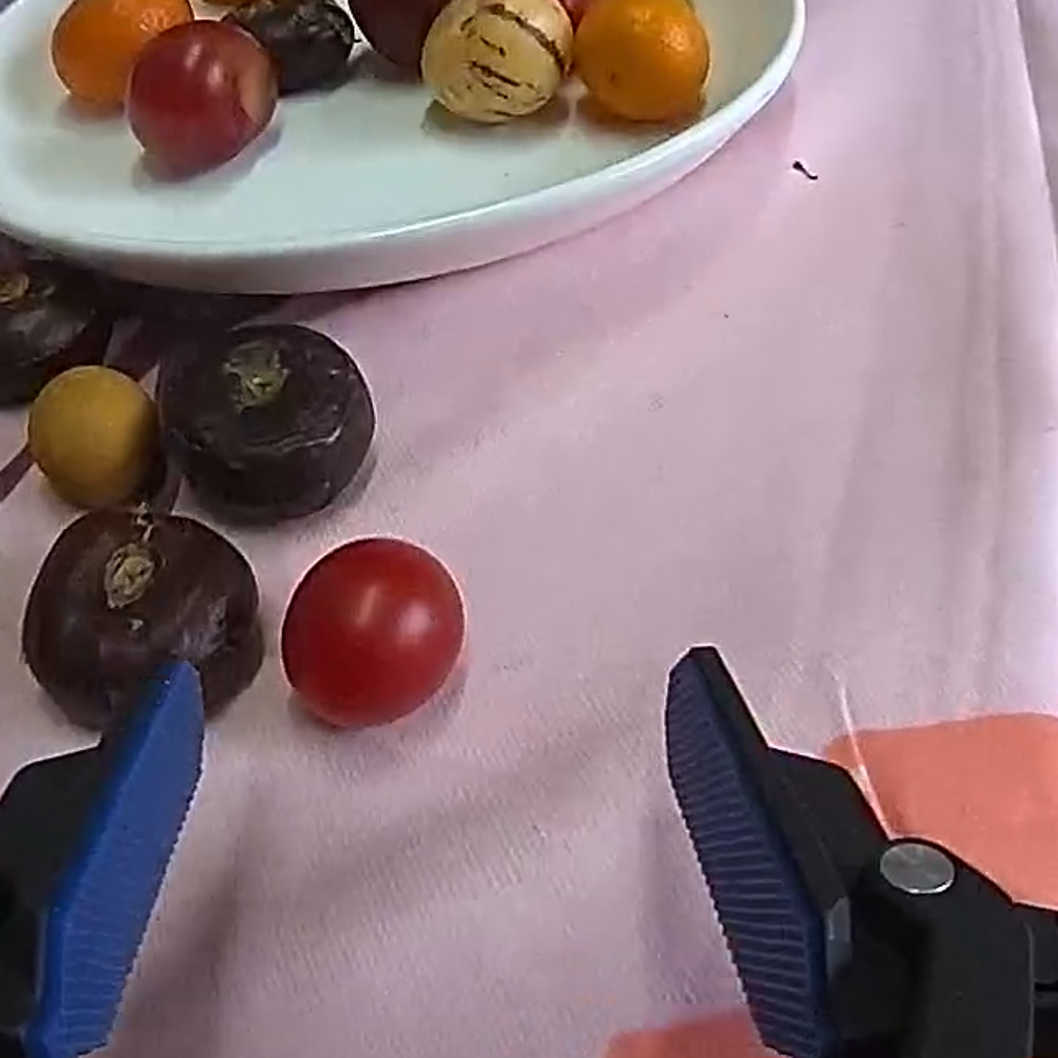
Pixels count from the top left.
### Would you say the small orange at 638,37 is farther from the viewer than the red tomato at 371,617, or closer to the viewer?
farther

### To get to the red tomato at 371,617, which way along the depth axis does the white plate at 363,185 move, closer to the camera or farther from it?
closer

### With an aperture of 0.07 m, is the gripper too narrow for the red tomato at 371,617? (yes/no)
no

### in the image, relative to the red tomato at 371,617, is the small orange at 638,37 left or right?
right

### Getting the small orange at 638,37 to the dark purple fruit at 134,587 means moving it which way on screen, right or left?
left

